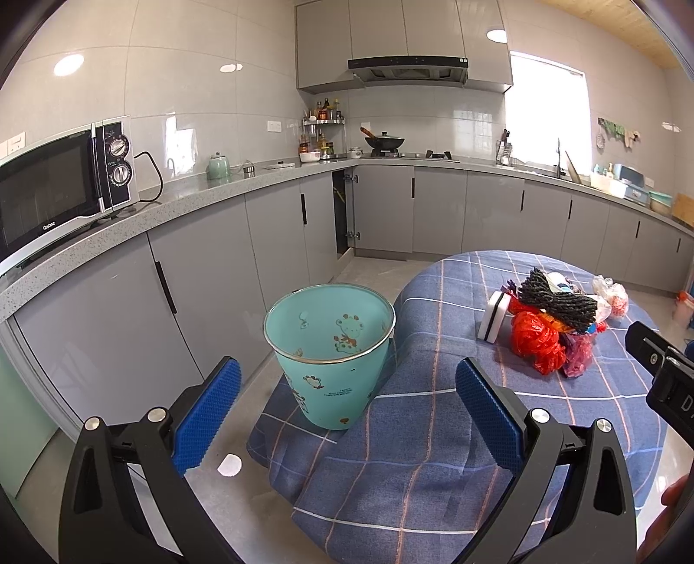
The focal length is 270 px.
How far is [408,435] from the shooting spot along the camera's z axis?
0.280 m

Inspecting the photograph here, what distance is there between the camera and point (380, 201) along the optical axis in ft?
6.281

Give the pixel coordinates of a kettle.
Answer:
[218,167]

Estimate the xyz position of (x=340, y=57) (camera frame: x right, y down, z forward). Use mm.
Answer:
(-56, -1874, 1616)

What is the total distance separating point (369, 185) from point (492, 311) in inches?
68.52

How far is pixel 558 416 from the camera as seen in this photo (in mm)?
199

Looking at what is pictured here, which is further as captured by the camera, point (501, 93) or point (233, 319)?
point (501, 93)

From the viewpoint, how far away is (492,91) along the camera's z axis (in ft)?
5.296

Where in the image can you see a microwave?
[61,182]

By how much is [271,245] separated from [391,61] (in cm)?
165.7

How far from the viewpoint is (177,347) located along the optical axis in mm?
621

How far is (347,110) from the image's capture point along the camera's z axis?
212.4cm

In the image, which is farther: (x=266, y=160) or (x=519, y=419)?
(x=266, y=160)

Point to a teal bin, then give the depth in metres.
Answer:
[330, 347], 0.594 metres

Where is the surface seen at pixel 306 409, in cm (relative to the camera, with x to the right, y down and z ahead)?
(-7.7, 23.4, 46.3)

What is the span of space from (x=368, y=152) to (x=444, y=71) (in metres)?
1.036

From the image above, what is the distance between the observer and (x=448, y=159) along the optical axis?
5.915 ft

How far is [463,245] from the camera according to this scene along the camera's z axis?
1.869 meters

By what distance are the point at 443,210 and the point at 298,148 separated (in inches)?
52.31

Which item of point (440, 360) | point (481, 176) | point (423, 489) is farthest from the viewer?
point (481, 176)
